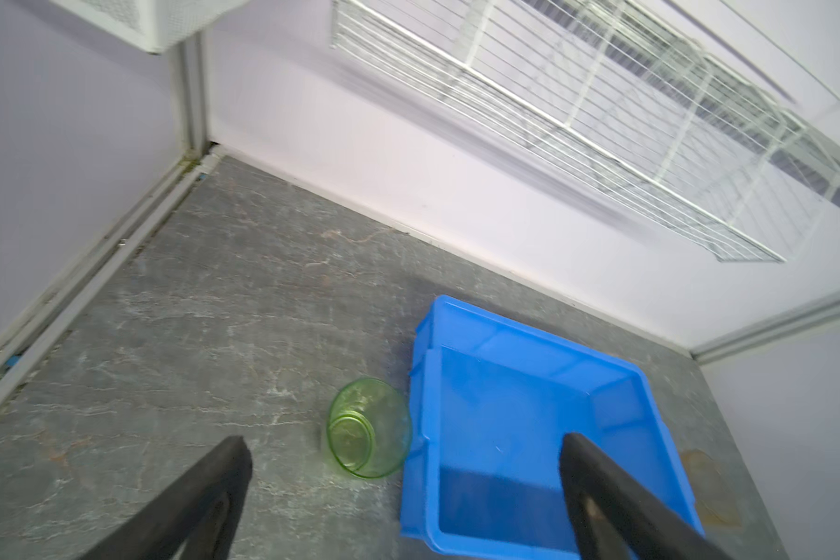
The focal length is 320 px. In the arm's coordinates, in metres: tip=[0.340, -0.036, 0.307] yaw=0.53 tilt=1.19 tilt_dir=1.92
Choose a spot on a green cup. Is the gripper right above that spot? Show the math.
Green cup: pixel (367, 428)
Going straight down, the gripper lands at: (273, 523)
Gap right in the image ~ 0.088 m
Gap up in the image ~ 0.086 m
Image right, in the arm's axes = (cos(yaw), sin(yaw)) = (cos(0.53), sin(0.53)) = (0.863, 0.506)
Image up, in the arm's axes = (-sin(yaw), cos(yaw)) = (-0.506, 0.863)
Move = gap right * image right + gap up * image up = 0.088 * (0.863, 0.506) + 0.086 * (-0.506, 0.863) = (0.032, 0.119) m
Target = tip + move = (0.340, -0.036) + (0.032, 0.119) = (0.372, 0.083) m
Length of the move = sqrt(0.032**2 + 0.119**2) = 0.123 m
Lined up (within 0.02 m)? 0.123 >= 0.02, so no
